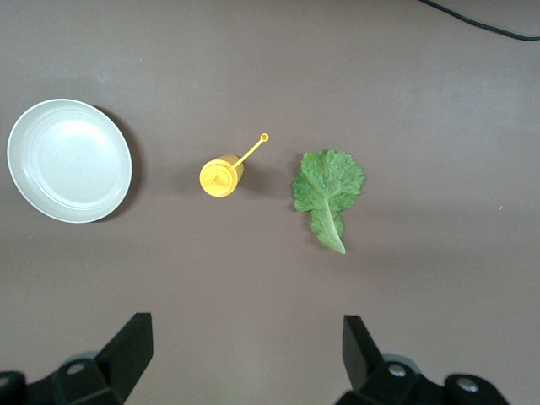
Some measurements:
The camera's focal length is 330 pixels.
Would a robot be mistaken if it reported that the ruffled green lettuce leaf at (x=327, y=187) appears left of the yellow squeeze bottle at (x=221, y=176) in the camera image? Yes
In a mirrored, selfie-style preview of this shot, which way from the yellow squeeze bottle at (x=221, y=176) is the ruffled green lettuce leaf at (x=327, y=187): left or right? Left
